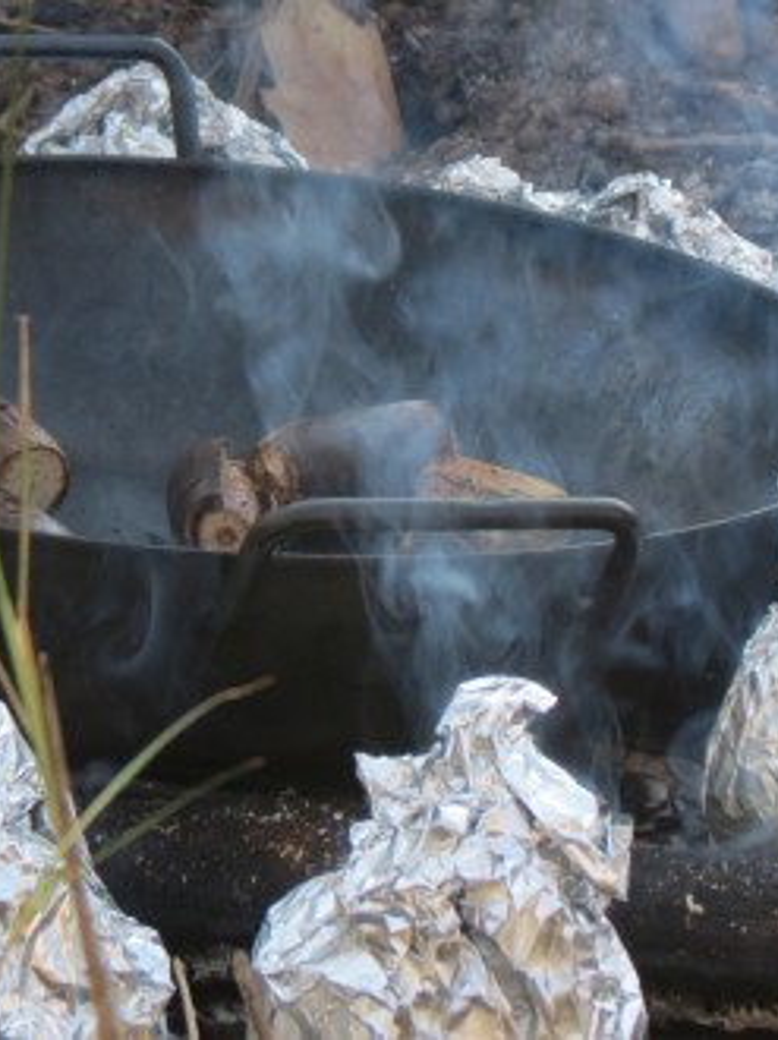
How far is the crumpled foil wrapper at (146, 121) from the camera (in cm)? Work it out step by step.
Endpoints: (20, 146), (308, 163)
Real size ≈ 37.5 cm
Apparent size = √((308 − 20)² + (163 − 146)²) = 289 px
Focal length ≈ 2420 px
Depth = focal length × real size ÷ apparent size = 2420 × 37.5 ÷ 289 = 314.0 cm
